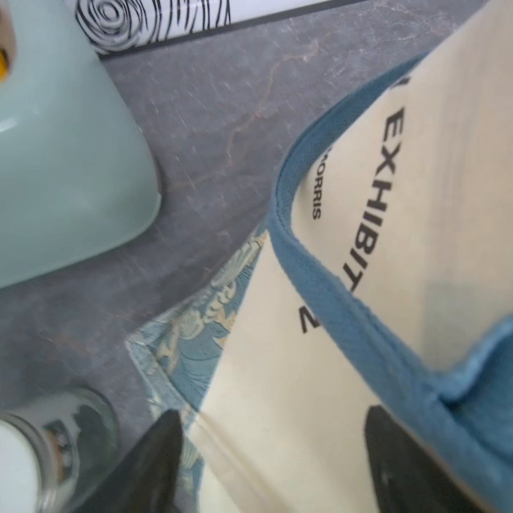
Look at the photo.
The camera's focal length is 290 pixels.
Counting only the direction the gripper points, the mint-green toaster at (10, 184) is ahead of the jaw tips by 10.8 cm.
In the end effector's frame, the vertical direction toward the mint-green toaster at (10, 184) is up.
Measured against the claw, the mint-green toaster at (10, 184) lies left.
